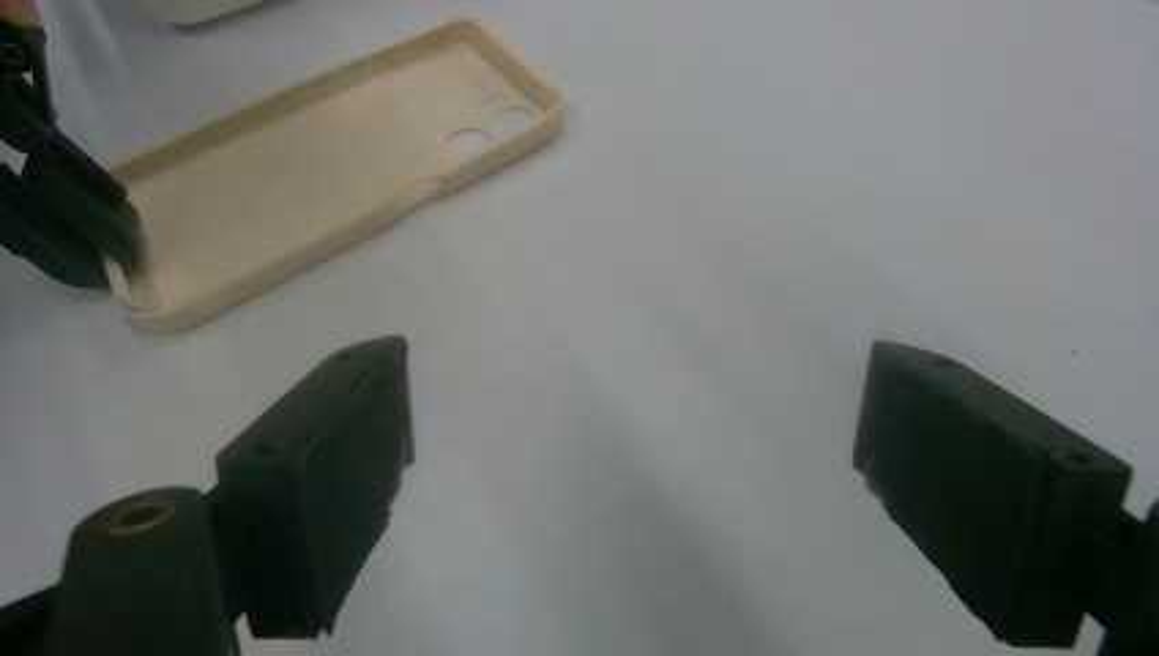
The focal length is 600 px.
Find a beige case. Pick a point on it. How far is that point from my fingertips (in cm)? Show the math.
Where the fingertips would meet: pixel (625, 362), depth ≈ 11.2 cm
Beige case: pixel (299, 173), depth ≈ 22.6 cm
Ahead = object depth − fingertip depth = 22.6 − 11.2 = 11.4 cm
Right of the fingertips ≈ -11.5 cm
Down from the fingertips ≈ -6.5 cm
Total distance = √(ahead² + right² + down²) = √(11.4² + (-11.5)² + (-6.5)²) = 17.4 cm
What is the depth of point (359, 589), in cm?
15.1
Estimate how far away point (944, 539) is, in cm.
7.8
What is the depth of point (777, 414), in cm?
17.4
